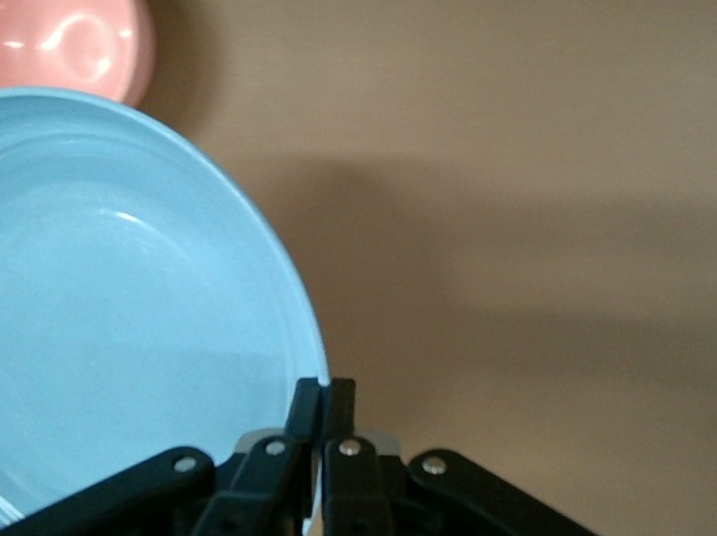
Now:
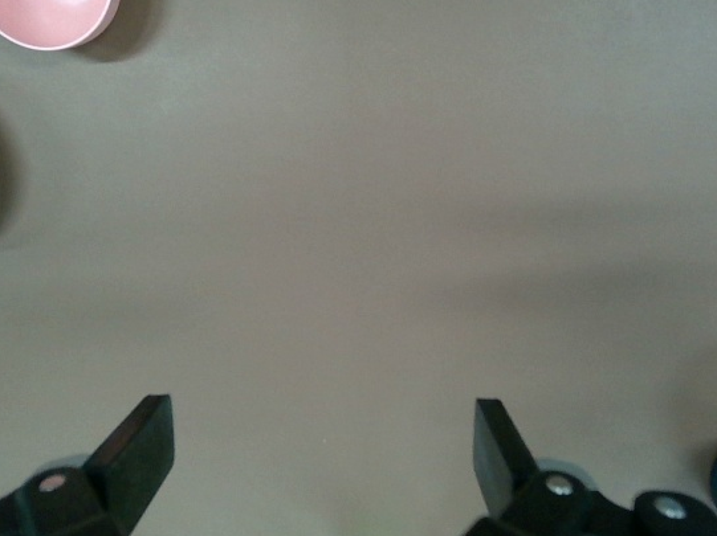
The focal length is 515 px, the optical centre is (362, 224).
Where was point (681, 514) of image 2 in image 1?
on the gripper
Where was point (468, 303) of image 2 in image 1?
out of view
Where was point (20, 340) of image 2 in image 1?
out of view
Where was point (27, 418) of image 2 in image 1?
out of view
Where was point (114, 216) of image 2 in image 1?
hidden
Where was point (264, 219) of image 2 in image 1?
hidden
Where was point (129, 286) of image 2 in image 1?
hidden
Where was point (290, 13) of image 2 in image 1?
[408, 122]
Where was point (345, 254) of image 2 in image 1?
hidden
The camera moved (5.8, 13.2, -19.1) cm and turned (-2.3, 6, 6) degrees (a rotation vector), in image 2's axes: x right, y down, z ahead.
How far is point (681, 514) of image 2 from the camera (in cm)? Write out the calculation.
In image 1: it moves with the camera, so can't triangulate
Estimated depth ≈ 9.2 cm
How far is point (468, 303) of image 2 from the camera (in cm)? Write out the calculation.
In image 1: out of view, so can't triangulate
Estimated depth ≈ 56.2 cm
